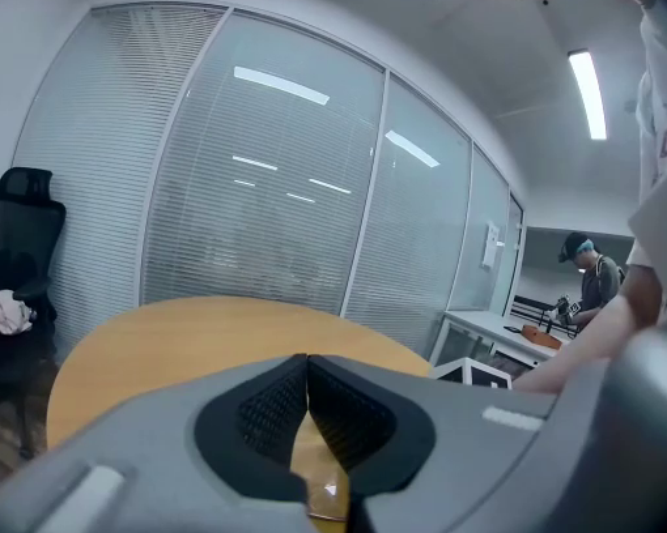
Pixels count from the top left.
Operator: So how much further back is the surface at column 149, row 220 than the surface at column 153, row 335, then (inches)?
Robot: 11.5in
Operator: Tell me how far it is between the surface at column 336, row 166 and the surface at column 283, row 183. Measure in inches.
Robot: 12.7in
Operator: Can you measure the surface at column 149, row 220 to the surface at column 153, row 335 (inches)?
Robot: 24.6in
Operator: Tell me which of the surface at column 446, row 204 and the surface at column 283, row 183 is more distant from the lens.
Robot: The surface at column 446, row 204
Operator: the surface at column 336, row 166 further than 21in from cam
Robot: Yes
